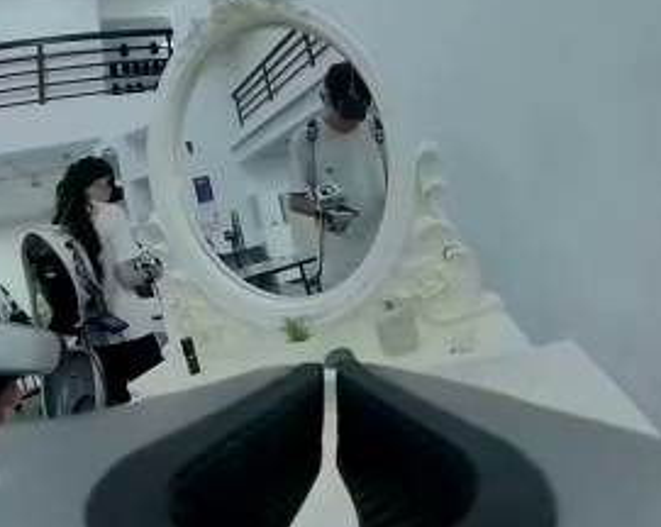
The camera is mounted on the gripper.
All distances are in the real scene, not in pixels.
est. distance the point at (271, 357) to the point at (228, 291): 6.3 inches
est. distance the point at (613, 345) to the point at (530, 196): 13.3 inches
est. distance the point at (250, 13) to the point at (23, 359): 27.5 inches
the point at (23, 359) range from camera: 6.2 inches
